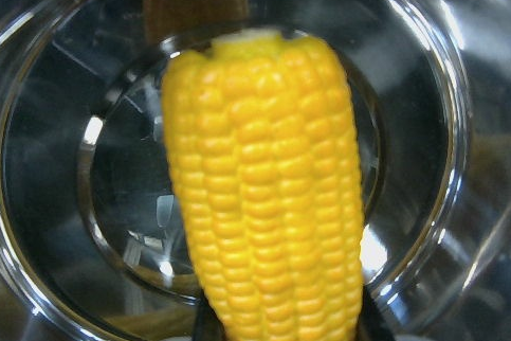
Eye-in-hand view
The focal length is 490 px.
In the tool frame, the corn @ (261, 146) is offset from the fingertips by 0.9 cm to the left, 6.1 cm up and 4.8 cm back.
